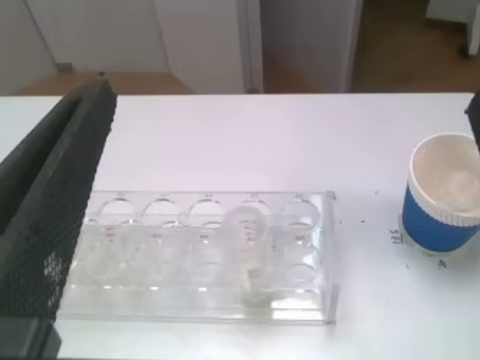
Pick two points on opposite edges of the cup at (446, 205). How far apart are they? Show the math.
Actual span ≈ 9.1 cm
Edges: (424, 141), (461, 245)
Span in the image = √((461 − 424)² + (245 − 141)²) = 110 px
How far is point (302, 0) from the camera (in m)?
1.283
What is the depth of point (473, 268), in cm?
39.9
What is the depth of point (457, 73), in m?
1.516
